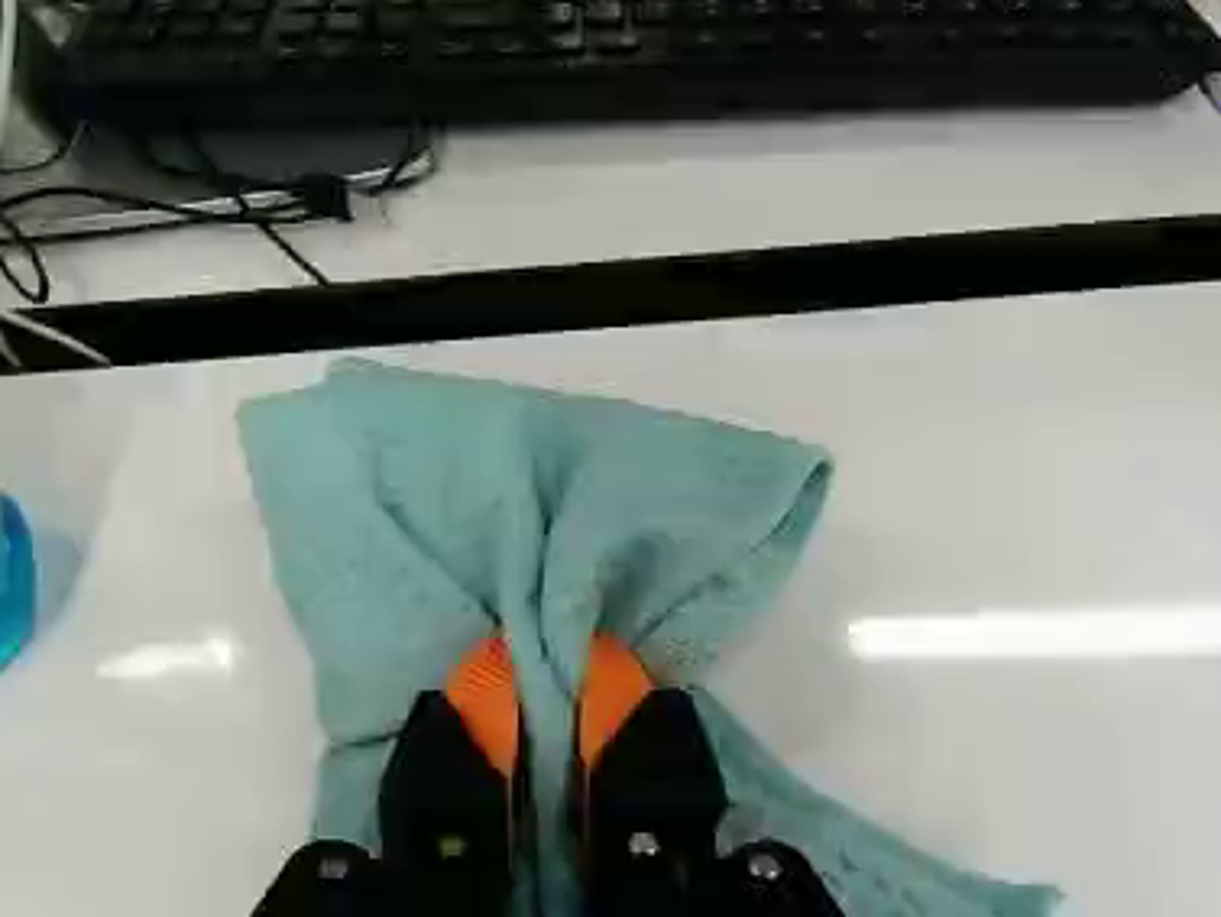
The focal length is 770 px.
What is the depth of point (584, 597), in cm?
15.6
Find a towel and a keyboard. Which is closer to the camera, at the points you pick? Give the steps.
Towel: at (412, 484), depth ≈ 17.8 cm
Keyboard: at (642, 17), depth ≈ 28.6 cm
Compare the depths: 17.8 < 28.6
Closer to the camera: towel
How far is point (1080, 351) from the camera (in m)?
0.251
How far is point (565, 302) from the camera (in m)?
0.280
